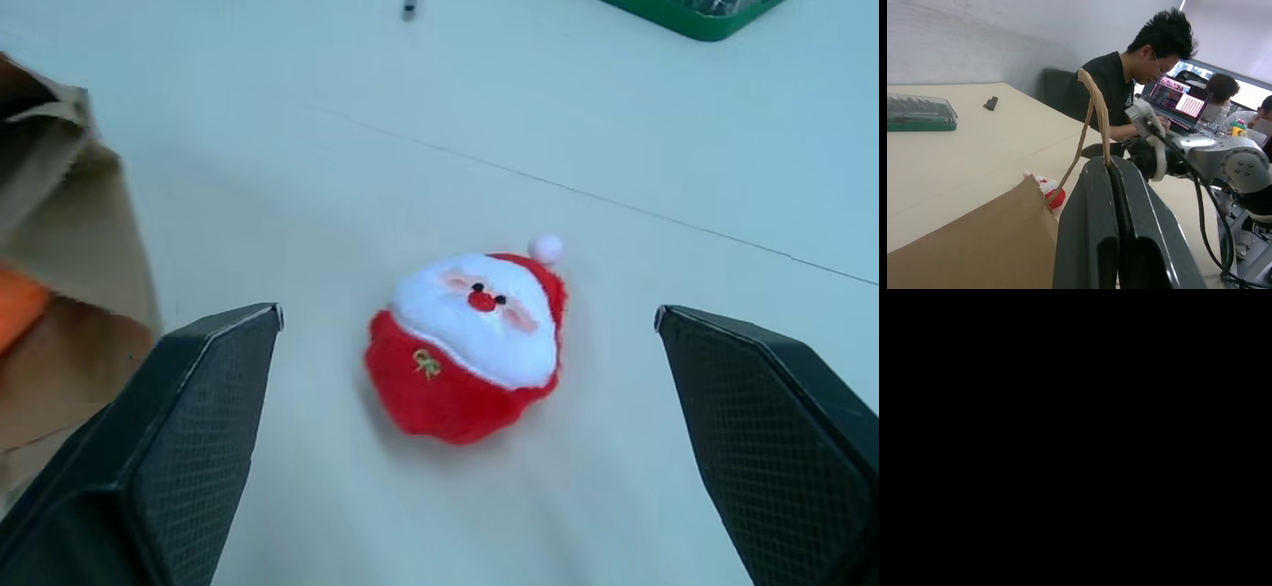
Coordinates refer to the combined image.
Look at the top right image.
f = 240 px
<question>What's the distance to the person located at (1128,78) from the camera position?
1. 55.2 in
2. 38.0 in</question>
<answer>2. 38.0 in</answer>
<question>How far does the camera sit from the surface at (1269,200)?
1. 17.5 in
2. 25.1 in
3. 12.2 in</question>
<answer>3. 12.2 in</answer>
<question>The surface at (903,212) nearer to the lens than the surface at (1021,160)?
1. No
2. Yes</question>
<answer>2. Yes</answer>
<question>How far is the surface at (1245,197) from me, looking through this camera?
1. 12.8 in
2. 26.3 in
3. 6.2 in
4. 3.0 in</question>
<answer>1. 12.8 in</answer>
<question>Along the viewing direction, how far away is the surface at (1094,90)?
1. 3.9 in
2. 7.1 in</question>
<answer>1. 3.9 in</answer>
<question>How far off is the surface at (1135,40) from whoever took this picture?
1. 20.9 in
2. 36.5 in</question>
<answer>2. 36.5 in</answer>
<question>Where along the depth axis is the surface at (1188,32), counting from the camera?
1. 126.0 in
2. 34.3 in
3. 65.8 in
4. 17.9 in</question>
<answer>2. 34.3 in</answer>
